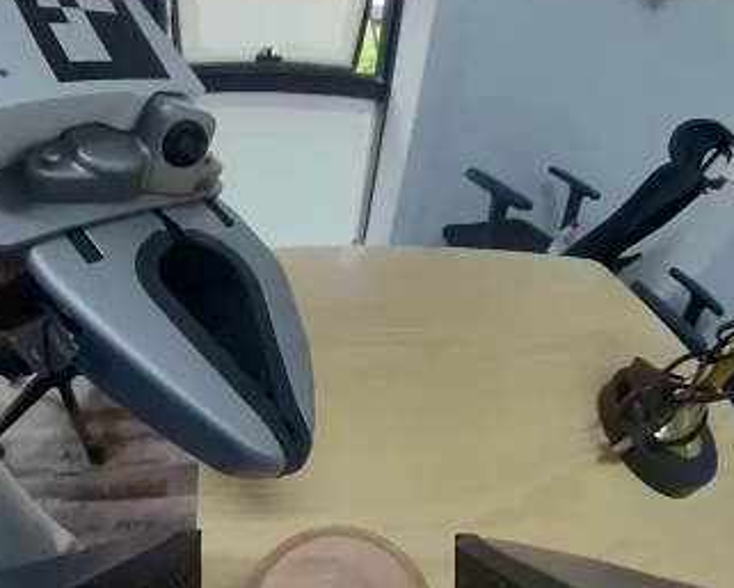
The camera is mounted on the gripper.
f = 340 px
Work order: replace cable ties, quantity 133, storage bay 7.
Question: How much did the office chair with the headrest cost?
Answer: The photo can't tell me what the chair cost.

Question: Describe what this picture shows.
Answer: A gripper-mounted camera looks over a mostly clear light wood table, with a grey device carrying a small camera on the left, a dark-based object with cables on the right, and a black office chair and a window behind.

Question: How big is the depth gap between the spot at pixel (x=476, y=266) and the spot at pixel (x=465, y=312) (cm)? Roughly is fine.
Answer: 9 cm, approximately.

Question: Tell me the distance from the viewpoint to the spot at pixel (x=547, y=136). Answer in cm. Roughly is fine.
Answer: Around 138 cm.

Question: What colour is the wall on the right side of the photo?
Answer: The wall is a pale blue-grey.

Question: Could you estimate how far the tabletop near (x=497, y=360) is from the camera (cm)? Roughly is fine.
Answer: About 31 cm.

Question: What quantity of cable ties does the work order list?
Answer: The work order lists 133 cable ties.

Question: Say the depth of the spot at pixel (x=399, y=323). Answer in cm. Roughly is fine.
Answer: Maybe 33 cm.

